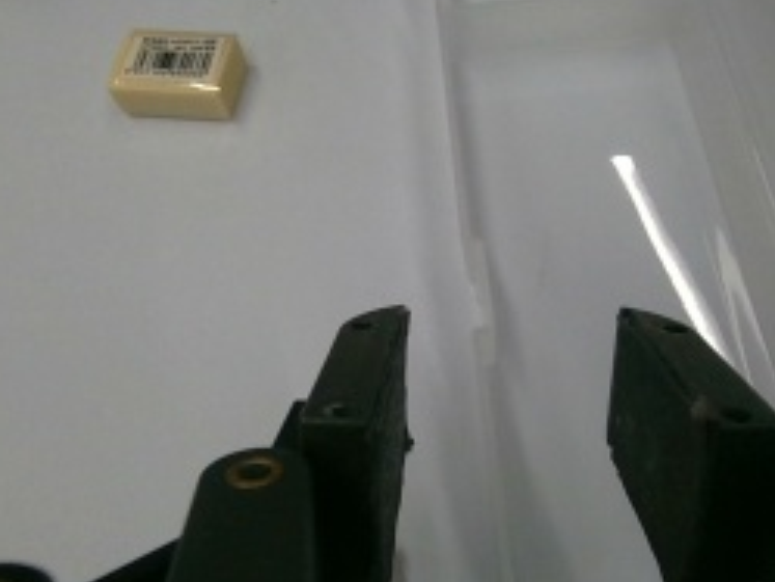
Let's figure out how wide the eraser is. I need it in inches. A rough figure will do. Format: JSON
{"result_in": 1}

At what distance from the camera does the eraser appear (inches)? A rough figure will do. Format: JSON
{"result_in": 7}

